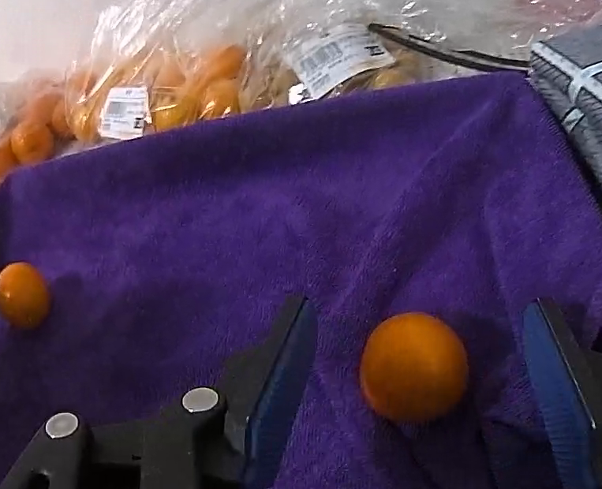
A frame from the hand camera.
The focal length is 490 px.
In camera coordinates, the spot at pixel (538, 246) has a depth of 0.144 meters.
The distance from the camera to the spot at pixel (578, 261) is 0.123 meters.
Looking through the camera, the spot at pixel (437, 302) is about 0.162 meters away.
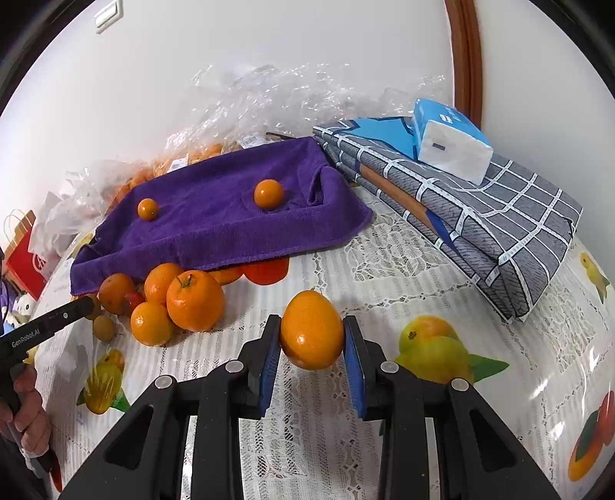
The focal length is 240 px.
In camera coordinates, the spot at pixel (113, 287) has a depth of 0.158 meters.
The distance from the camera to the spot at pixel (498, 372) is 0.096 meters.
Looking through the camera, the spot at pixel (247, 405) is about 0.064 meters away.
